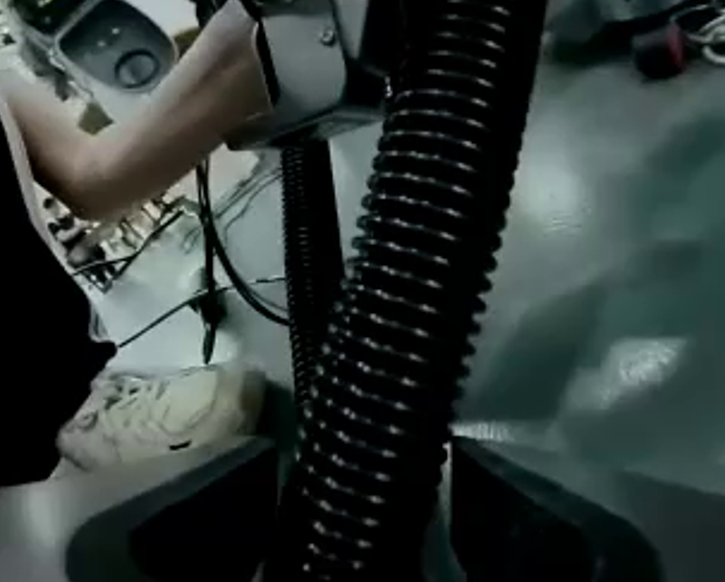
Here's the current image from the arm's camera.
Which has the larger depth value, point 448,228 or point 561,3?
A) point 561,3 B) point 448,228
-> A
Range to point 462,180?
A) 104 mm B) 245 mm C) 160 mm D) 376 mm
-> A
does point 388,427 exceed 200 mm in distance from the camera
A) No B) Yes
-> A
